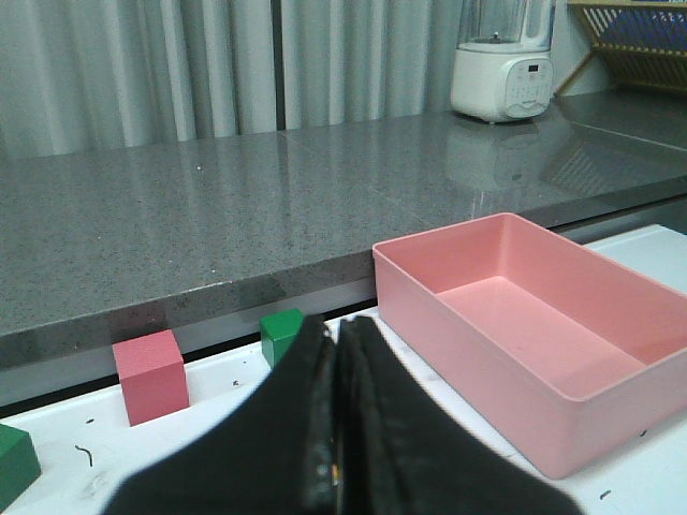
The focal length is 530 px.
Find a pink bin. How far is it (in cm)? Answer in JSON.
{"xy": [561, 342], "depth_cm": 64.8}
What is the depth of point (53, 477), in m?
0.474
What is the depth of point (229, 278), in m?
0.606
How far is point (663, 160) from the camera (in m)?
1.037
